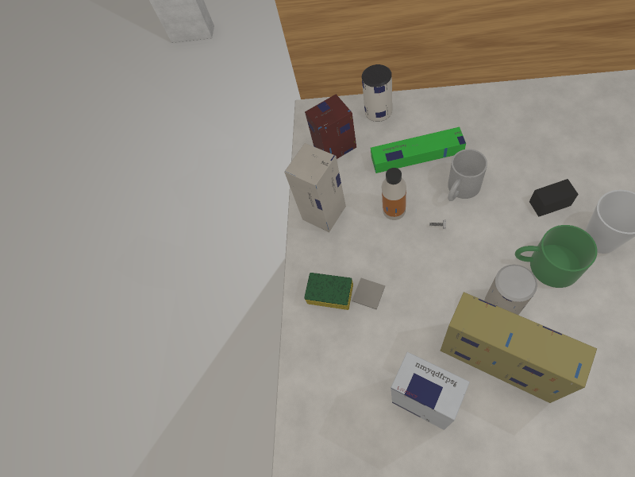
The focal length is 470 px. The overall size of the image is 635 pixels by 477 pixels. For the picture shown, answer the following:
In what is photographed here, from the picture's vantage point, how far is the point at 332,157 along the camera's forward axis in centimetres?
86.5

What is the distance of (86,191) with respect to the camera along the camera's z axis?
2059 millimetres

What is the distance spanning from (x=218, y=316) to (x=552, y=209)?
46.43 inches

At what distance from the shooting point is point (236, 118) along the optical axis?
6.937 feet

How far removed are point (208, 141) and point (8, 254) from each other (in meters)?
0.963

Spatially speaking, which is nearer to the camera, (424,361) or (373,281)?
(424,361)

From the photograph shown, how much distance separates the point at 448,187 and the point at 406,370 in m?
0.465

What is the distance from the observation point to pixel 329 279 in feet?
3.033

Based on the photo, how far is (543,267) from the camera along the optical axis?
33.60 inches

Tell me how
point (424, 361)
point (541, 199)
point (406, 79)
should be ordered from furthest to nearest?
point (406, 79) > point (541, 199) > point (424, 361)

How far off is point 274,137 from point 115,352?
1.066 m

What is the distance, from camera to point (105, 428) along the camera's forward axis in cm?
158.5

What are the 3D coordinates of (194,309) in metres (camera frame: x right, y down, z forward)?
(-0.453, 0.262, 1.729)

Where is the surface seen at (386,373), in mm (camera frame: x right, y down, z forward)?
(128, 248, 863)

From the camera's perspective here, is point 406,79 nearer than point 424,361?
No

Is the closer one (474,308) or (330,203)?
(474,308)

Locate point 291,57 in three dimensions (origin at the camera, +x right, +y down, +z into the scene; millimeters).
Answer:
(-66, -465, 1205)

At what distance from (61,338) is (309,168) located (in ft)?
4.600

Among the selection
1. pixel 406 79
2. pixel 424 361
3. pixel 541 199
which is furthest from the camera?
pixel 406 79

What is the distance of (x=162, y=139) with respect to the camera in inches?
83.70

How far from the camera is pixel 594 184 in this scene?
3.163 feet

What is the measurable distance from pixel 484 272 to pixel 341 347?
0.316m

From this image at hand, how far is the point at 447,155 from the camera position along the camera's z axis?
1.042 m
